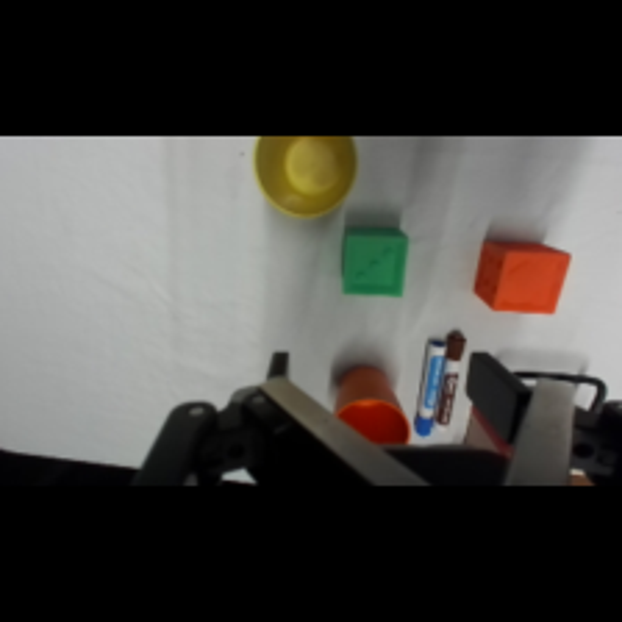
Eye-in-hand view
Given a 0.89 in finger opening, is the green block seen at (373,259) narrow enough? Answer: No.
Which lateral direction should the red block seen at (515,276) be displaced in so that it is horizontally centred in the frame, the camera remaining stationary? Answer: Left.
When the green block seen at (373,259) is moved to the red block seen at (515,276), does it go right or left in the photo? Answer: Right.
